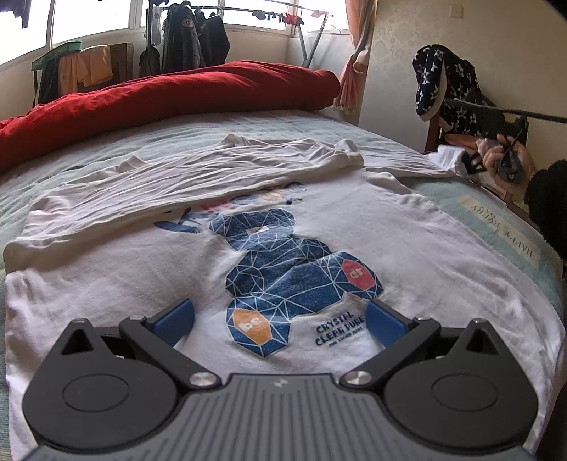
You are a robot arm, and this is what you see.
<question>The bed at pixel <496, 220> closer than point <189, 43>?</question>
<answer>Yes.</answer>
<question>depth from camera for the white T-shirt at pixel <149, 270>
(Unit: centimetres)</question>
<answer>15.4</answer>
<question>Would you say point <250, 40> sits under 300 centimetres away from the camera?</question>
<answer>Yes.</answer>
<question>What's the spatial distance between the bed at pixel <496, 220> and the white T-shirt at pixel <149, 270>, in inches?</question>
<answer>17.1</answer>
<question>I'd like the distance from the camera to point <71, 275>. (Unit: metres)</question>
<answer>0.138</answer>
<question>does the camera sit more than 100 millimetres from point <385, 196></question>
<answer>Yes.</answer>
